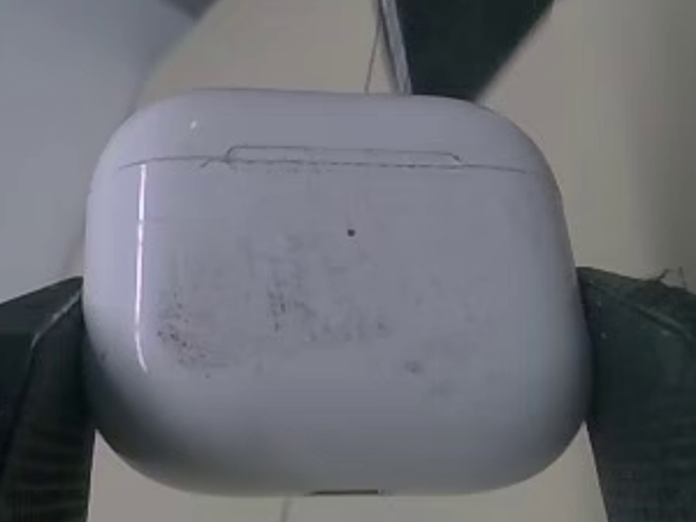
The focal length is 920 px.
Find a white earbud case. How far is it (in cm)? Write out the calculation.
Pixel: (337, 300)
Edge pixels: (84, 292), (576, 292)
Apparent size = 576 - 84 = 492 px
Physical size ~ 4.9 cm
Distance from the camera = focal length * physical size / apparent size = 920 * 4.9 / 492 = 9.2 cm
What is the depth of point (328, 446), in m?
0.083
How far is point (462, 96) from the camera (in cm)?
13.5
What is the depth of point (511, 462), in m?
0.085
